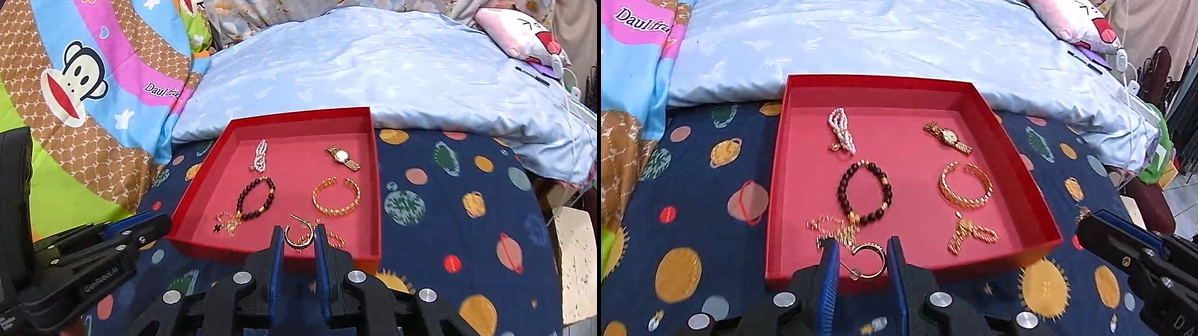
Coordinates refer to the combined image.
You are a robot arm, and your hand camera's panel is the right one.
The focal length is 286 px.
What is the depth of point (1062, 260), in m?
0.24
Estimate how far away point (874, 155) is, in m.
0.31
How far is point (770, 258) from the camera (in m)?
0.18
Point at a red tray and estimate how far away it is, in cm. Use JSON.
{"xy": [1015, 160], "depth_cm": 27.2}
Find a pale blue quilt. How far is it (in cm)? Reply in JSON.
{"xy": [885, 27], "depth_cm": 47.5}
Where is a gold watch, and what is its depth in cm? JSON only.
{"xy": [948, 138], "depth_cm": 33.0}
